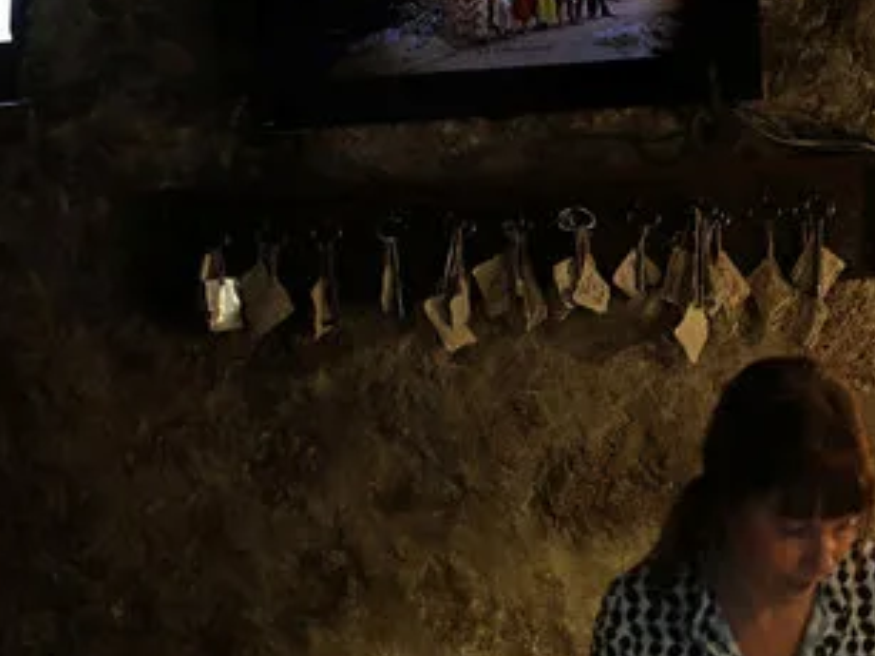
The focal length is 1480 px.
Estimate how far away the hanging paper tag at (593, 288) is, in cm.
281.1
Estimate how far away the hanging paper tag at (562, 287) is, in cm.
282.2
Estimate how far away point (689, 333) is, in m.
2.793
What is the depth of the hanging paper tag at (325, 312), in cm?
289.3
